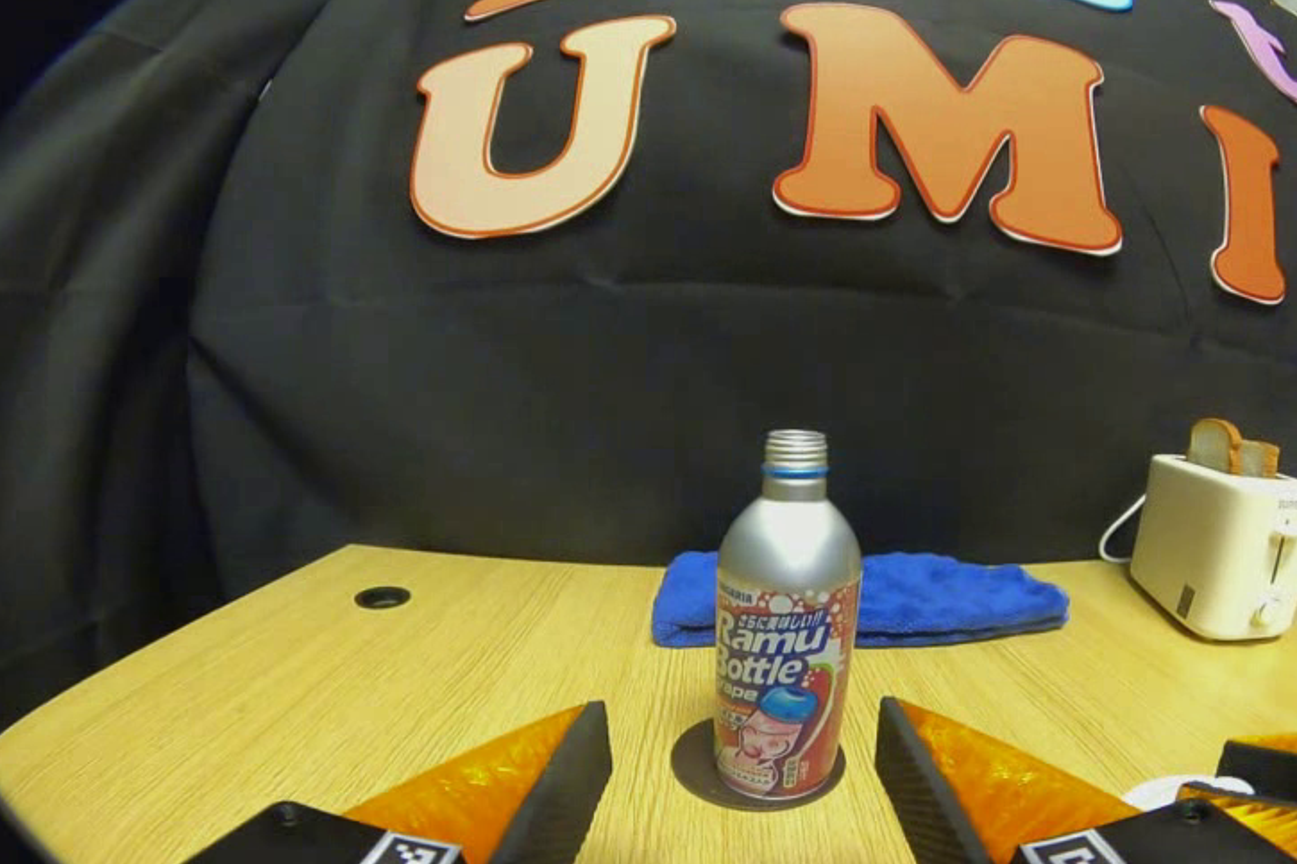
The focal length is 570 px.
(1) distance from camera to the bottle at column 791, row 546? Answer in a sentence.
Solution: Along the camera's viewing axis, the bottle at column 791, row 546 is 19.4 centimetres out.
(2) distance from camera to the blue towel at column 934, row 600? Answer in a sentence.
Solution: Along the camera's viewing axis, the blue towel at column 934, row 600 is 41.5 centimetres out.
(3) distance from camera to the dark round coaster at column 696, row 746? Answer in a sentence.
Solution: Along the camera's viewing axis, the dark round coaster at column 696, row 746 is 25.8 centimetres out.
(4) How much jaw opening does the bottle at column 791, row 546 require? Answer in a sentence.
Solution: To grasp the bottle at column 791, row 546, the gripper must open about 5.2 centimetres.
